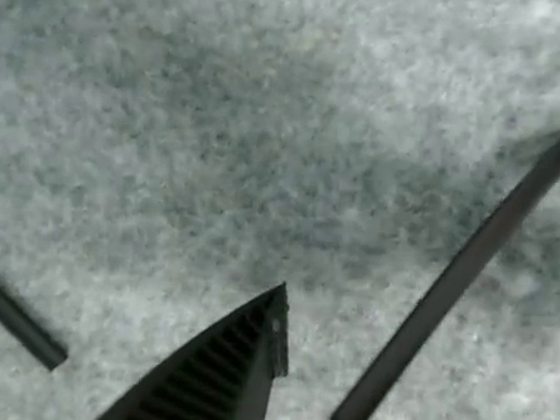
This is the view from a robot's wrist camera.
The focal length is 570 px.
(1) depth of pixel (71, 231)
Reply in plain English.
Solution: Close to 5.3 inches.
(2) Pixel (376, 278) from pixel (144, 17), distance? Reply in plain English.
Solution: Close to 2.9 inches.
(3) Depth estimate for pixel (376, 278), please. Reply in plain English.
Solution: It's about 4.8 inches away.
(4) distance camera pixel (342, 285)
Reply in plain English.
Solution: 4.9 inches from the camera.
(5) Estimate depth: pixel (144, 17). Reply in plain English.
Solution: Depth: 4.8 inches.
